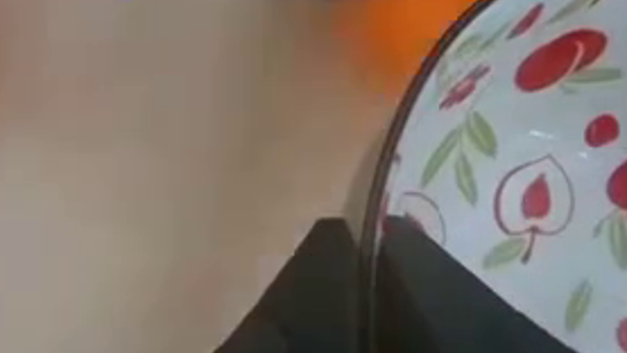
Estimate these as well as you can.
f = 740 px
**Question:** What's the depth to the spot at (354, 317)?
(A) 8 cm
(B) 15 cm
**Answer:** A

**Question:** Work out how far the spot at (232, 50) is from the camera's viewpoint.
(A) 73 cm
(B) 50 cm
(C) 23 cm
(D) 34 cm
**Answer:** D

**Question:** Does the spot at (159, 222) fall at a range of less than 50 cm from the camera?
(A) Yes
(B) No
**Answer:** A

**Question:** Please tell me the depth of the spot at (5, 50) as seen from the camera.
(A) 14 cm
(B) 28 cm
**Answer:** B

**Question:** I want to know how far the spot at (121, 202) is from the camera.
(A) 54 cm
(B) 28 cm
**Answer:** B

